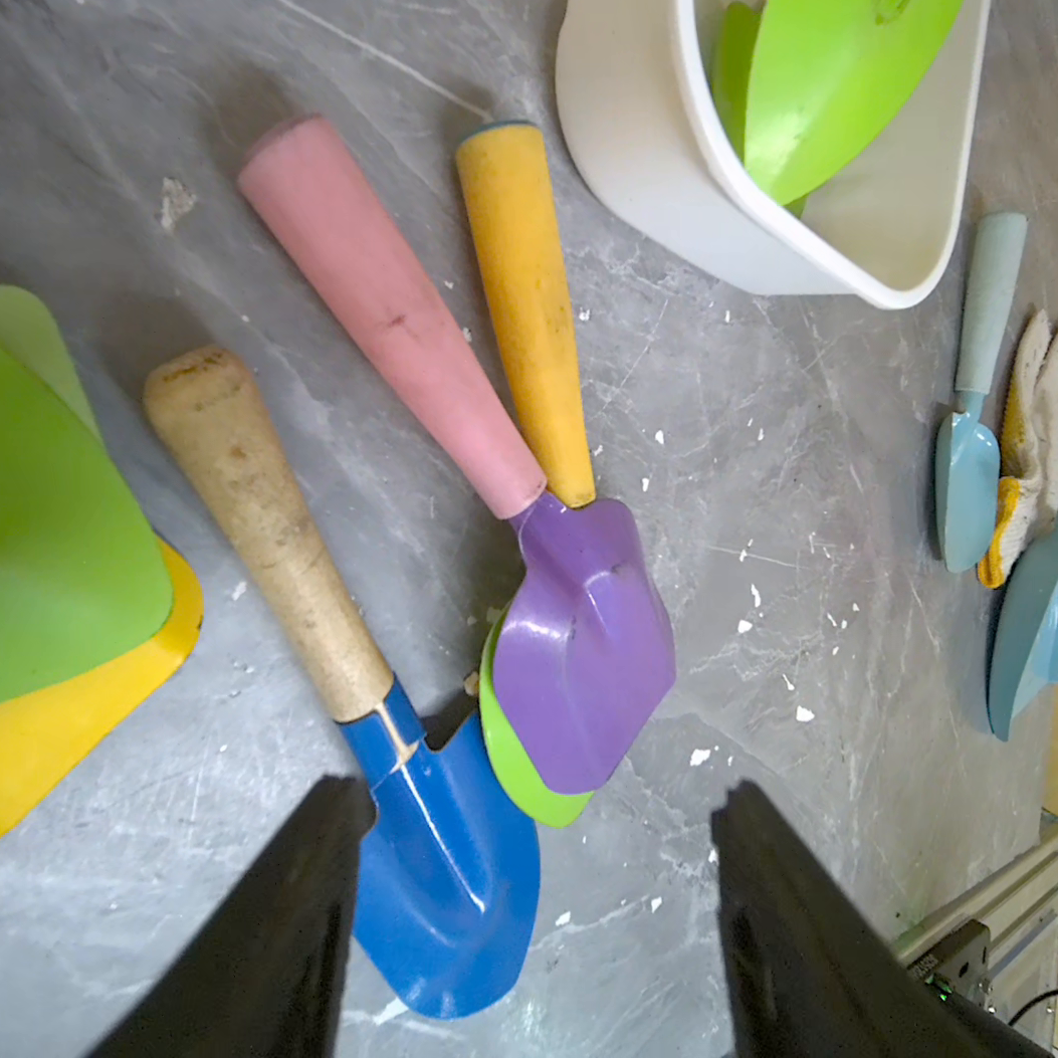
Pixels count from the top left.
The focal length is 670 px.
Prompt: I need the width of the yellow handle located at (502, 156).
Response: about 2.2 cm

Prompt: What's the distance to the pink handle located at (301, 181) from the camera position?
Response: about 14.7 cm

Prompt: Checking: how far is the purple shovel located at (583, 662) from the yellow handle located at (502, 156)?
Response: about 13.4 cm

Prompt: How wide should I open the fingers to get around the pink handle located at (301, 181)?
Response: about 2.2 cm

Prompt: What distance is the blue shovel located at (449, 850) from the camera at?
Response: about 19.6 cm

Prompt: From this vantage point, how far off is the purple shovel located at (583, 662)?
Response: about 19.5 cm

